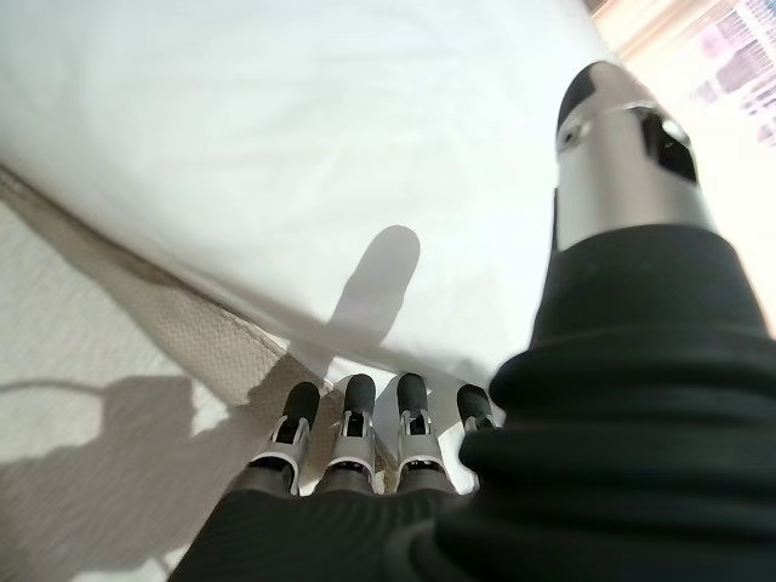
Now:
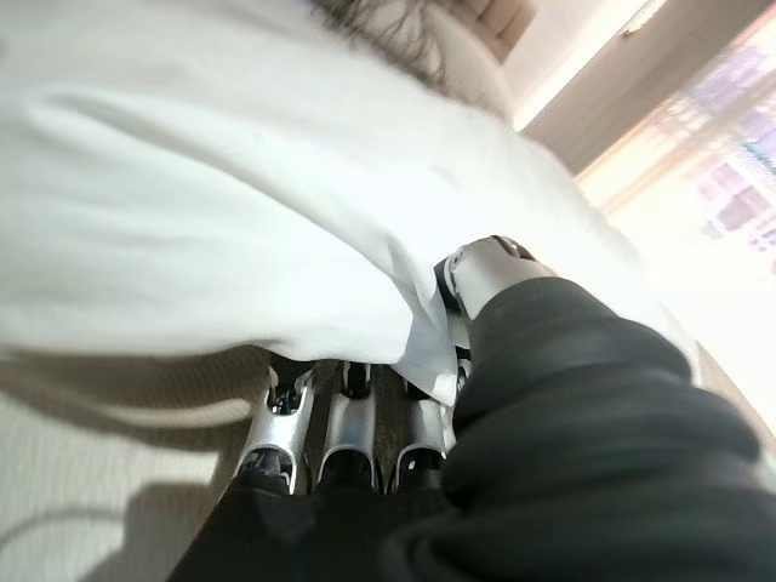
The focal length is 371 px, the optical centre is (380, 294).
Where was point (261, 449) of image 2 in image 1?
on the gripper
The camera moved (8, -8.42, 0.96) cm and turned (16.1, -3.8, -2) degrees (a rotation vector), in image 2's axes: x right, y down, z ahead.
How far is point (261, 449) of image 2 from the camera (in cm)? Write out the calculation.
In image 1: it moves with the camera, so can't triangulate
Depth ≈ 8.4 cm
